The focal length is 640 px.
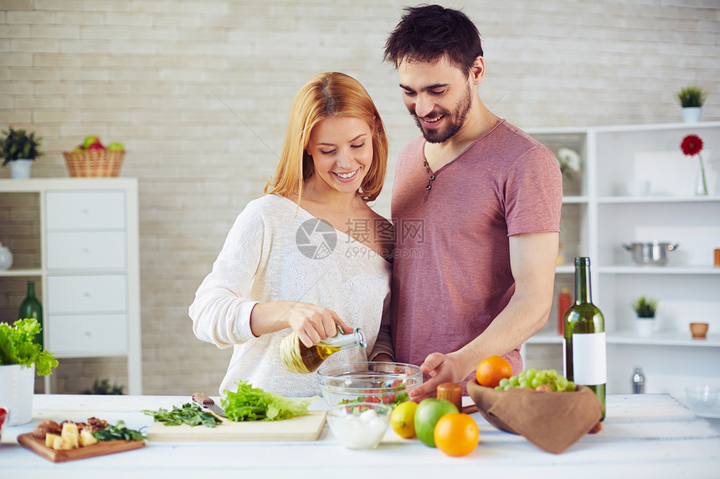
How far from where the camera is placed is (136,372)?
3.57 meters

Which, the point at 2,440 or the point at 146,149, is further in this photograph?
the point at 146,149

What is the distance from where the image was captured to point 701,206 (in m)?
4.01

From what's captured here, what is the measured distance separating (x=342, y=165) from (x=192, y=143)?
2.50 meters

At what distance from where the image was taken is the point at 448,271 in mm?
1802

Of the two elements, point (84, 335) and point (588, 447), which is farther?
point (84, 335)

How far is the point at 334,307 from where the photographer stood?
1744mm

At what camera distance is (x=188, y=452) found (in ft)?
4.02

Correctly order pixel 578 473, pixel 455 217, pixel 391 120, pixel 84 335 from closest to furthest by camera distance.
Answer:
pixel 578 473
pixel 455 217
pixel 84 335
pixel 391 120

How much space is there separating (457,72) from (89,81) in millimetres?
2923

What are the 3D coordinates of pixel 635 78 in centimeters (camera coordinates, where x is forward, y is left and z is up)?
(429, -186, 108)

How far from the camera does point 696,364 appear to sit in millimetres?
4031

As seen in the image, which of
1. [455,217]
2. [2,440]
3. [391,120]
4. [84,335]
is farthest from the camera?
[391,120]

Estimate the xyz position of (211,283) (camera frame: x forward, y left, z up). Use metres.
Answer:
(1.64, 0.38, -0.11)

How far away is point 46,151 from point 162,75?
2.78ft

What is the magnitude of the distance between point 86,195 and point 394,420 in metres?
2.81

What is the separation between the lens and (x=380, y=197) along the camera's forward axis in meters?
4.18

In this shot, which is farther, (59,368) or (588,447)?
(59,368)

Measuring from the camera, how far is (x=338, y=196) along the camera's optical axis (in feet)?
6.23

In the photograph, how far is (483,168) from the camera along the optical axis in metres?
1.79

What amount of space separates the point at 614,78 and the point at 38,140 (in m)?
3.67

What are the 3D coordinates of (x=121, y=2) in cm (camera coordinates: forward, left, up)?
(390, 146, 145)

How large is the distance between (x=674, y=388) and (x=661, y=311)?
1.60 ft
